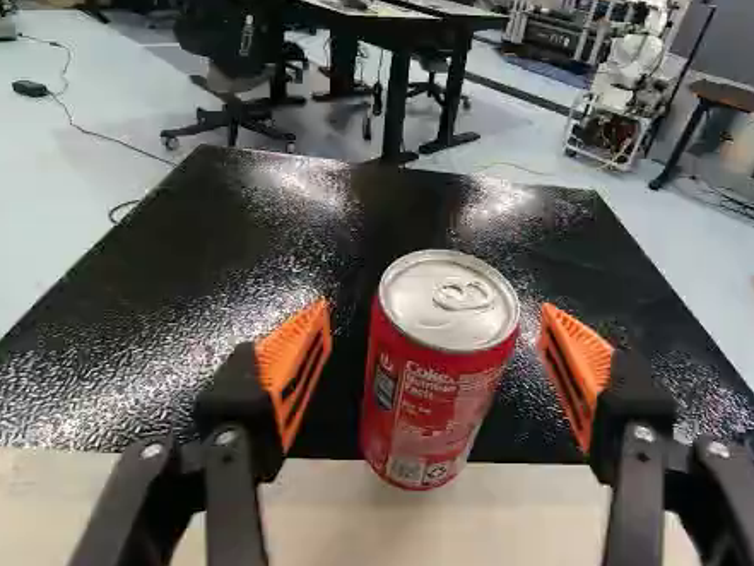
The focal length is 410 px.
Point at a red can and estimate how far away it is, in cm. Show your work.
Position in the image: (436, 407)
Endpoints: (366, 363), (499, 378)
Size in pixels = sqrt((499 - 366)**2 + (378 - 363)**2) = 134 px
Real size ~ 5.1 cm
Depth = focal length * real size / size in pixels = 410 * 5.1 / 134 = 15.6 cm
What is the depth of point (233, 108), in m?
2.31
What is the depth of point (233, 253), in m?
0.32
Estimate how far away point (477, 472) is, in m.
0.21
